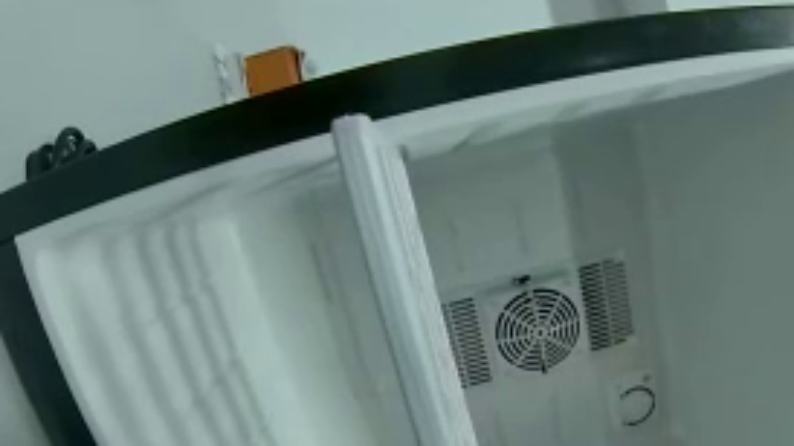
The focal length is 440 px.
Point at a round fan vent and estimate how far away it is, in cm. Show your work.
Pixel: (540, 322)
Endpoints: (507, 359), (569, 298)
Size in pixels = √((569 − 507)² + (359 − 298)²) = 87 px
Real size ≈ 8.3 cm
Depth = focal length × real size ÷ size in pixels = 440 × 8.3 ÷ 87 = 42.0 cm
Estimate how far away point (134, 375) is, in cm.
19.2
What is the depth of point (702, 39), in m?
0.168
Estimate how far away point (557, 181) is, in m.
0.389
